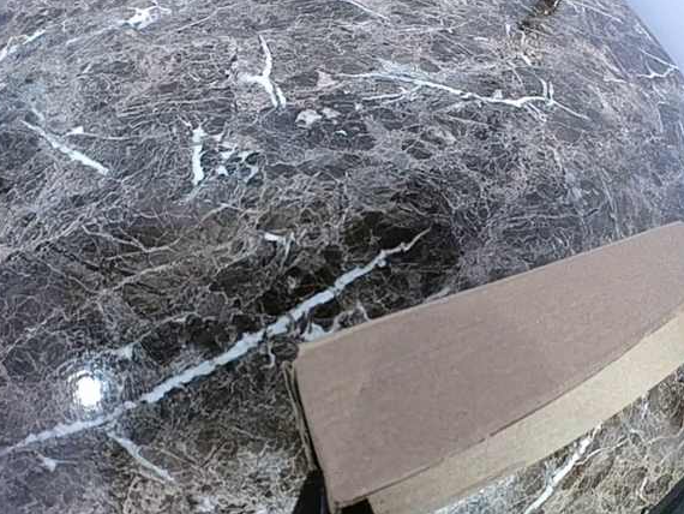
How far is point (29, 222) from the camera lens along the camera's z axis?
0.183 metres

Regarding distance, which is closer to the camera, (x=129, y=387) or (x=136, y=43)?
(x=129, y=387)

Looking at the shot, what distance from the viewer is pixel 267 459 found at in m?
0.173

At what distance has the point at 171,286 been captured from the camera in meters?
0.190

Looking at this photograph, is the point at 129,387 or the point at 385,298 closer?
the point at 129,387

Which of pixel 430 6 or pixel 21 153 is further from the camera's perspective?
pixel 430 6

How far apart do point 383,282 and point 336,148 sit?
0.277ft

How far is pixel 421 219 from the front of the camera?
0.234 m

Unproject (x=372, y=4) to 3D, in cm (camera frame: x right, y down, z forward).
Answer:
(2.7, -21.0, 29.8)

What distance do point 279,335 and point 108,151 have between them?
0.145 metres

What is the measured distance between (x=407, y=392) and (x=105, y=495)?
0.522 feet

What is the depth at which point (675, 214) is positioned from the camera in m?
0.304

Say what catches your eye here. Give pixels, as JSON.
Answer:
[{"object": "box", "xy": [514, 362]}]

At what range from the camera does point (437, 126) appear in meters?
0.262

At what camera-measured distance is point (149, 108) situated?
0.729 feet

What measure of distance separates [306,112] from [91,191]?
0.136 metres

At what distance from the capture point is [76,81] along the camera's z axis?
0.219 metres

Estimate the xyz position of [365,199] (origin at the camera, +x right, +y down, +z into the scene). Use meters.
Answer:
(0.013, -0.032, 0.230)
